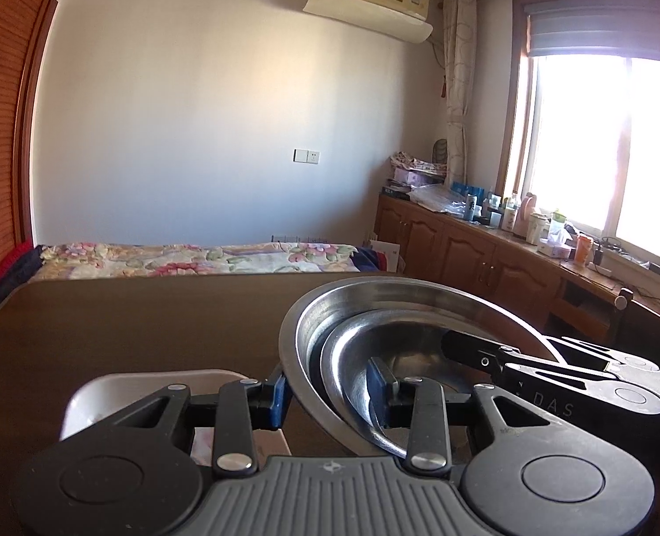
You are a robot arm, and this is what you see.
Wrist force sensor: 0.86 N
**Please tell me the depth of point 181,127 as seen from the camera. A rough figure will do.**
Around 175 cm.

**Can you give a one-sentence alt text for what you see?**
A black gripper reaches toward shiny metal bowls on a brown surface, with a floral-covered bed and a wooden cabinet in the room behind.

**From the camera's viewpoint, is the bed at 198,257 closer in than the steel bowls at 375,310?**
No

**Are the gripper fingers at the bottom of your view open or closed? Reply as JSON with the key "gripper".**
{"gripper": "open"}

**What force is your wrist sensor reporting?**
My wrist force sensor is reporting 0.86 N.

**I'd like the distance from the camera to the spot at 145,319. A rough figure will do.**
Estimated at 34 cm.

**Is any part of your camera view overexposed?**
Yes, the window on the right is blown out to white.

